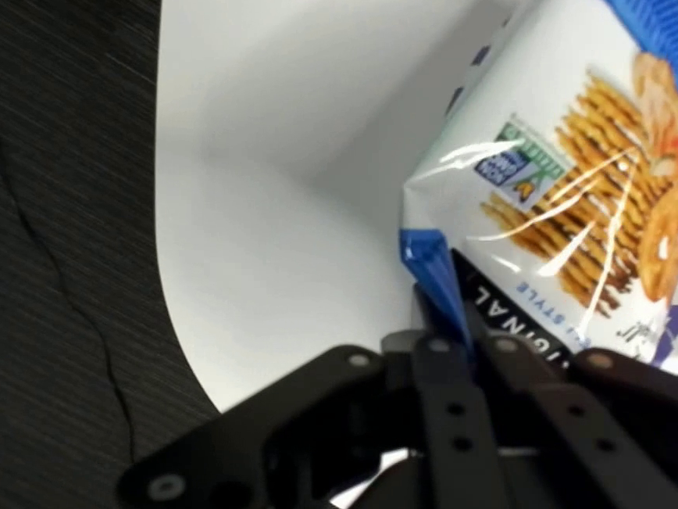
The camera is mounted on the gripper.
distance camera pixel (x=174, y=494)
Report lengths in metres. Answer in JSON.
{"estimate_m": 0.084}
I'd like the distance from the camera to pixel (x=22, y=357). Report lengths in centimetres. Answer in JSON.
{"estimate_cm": 119.1}
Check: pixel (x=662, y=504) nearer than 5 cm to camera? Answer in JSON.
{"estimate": false}
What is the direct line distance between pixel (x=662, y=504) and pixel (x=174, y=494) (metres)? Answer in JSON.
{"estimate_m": 0.067}
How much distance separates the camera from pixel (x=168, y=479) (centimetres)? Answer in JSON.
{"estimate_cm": 8.6}
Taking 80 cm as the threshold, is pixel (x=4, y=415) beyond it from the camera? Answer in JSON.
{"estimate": true}
